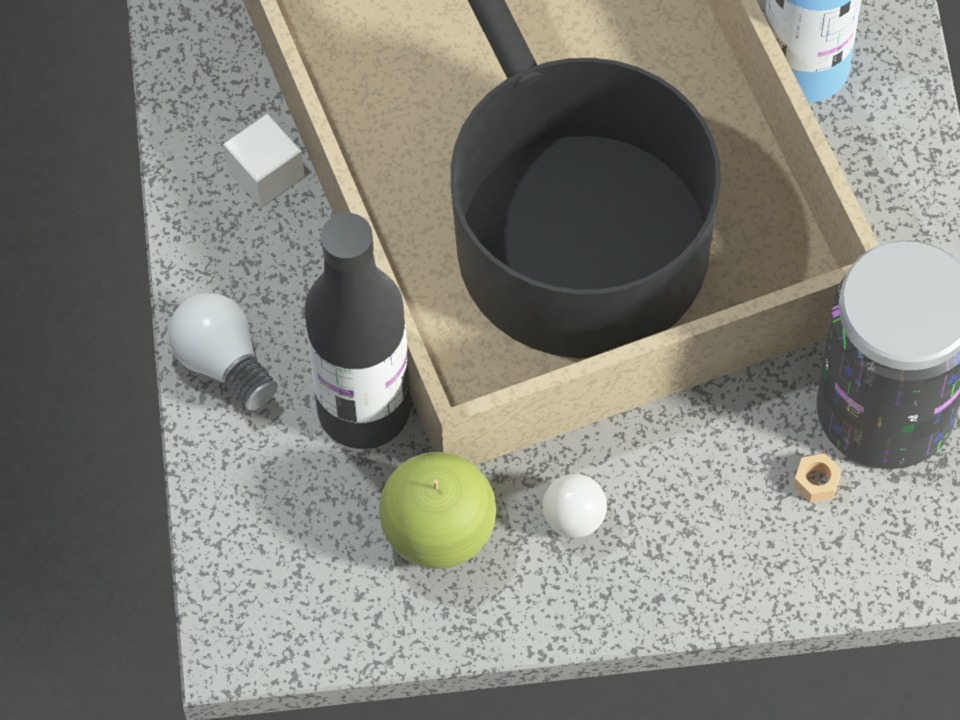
From where the picture was taken, the surface at x=521, y=143 is about 229 centimetres away.
From where the picture was taken, the bottle seen at x=357, y=340 is about 208 centimetres away.
From where the picture was taken, the ball seen at x=574, y=505 is about 215 centimetres away.
From where the picture was taken, the surface at x=177, y=475 is about 220 centimetres away.
